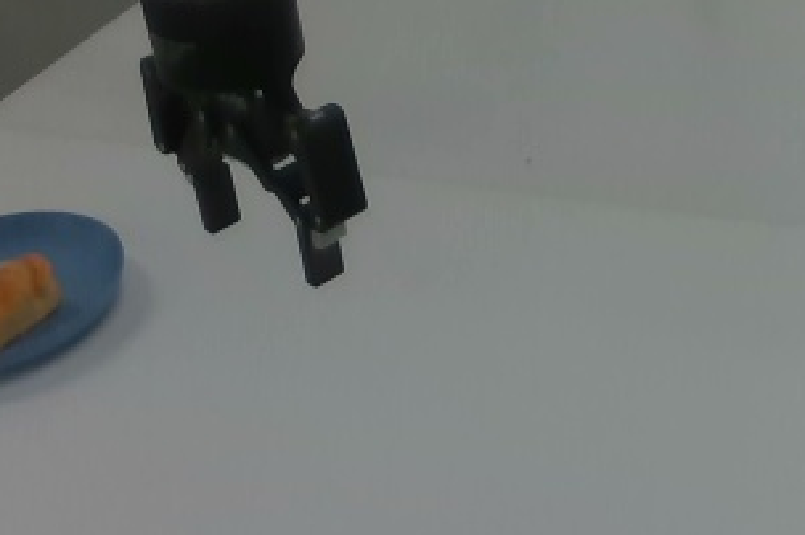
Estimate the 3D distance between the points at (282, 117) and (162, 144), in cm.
11.8
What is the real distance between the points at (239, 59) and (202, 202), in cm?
13.4
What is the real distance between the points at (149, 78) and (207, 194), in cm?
7.2
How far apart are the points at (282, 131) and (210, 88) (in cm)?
4.1
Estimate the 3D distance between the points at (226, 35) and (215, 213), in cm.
15.4
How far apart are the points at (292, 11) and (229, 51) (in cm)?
4.1
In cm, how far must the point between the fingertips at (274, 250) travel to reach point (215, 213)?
4.5
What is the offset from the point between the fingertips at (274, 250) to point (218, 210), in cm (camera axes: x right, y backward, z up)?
-3.4, -1.9, 2.2
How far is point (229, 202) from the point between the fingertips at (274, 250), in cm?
4.6
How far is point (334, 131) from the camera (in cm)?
79.2
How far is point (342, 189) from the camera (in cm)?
81.5
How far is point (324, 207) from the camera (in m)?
0.798
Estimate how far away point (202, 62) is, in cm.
77.8
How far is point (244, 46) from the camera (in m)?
0.778
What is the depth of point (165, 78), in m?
0.797
